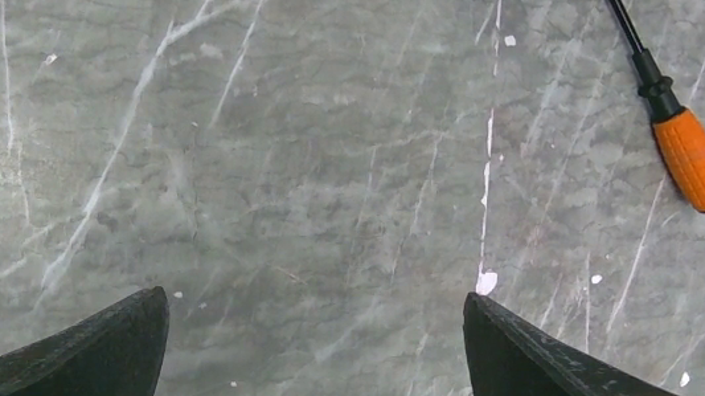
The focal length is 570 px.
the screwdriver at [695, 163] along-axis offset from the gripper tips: 16.3 centimeters
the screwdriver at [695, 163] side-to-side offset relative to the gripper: right: 21.3 centimeters
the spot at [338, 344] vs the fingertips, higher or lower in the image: lower
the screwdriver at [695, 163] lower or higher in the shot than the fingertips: higher
